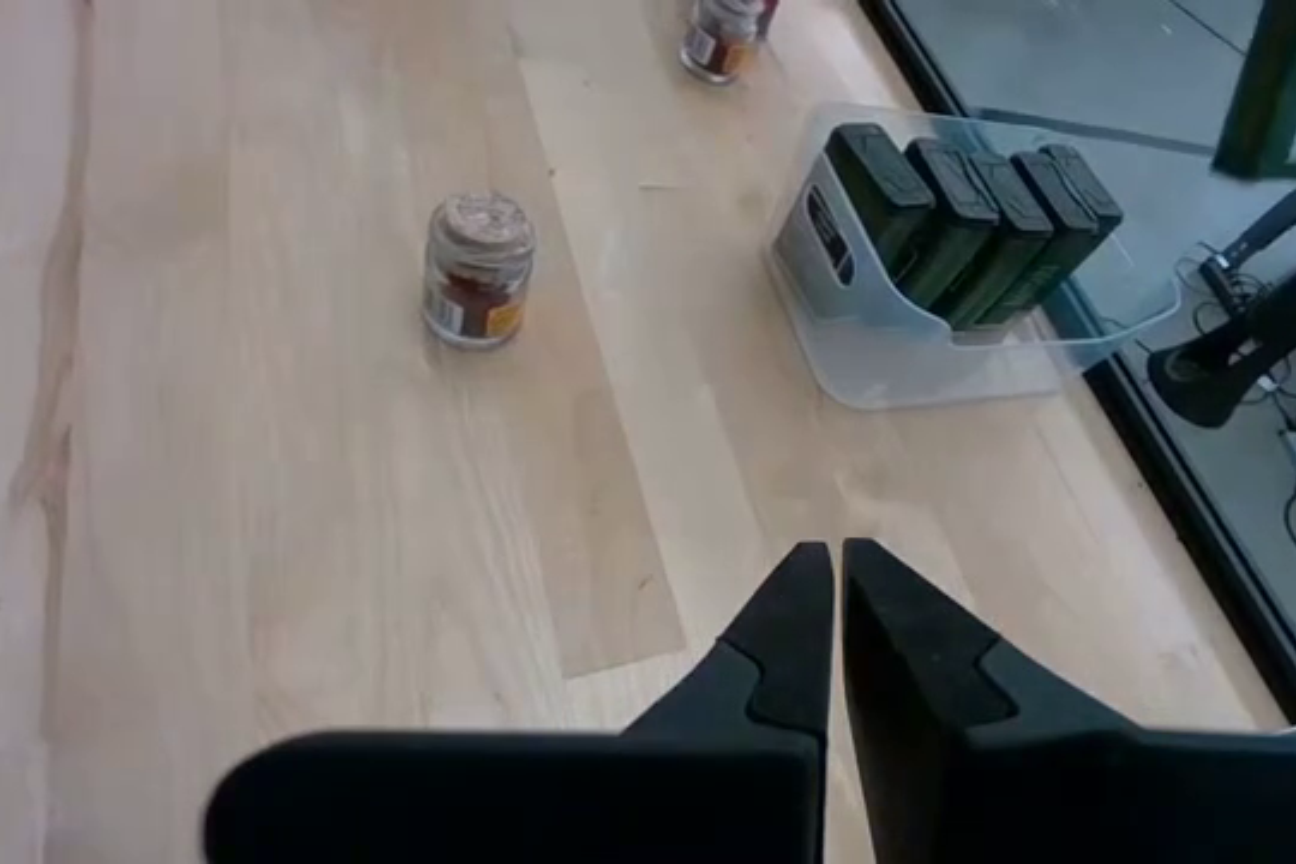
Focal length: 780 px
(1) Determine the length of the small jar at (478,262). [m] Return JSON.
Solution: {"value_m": 0.062}
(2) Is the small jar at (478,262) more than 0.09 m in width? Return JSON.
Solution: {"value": false}
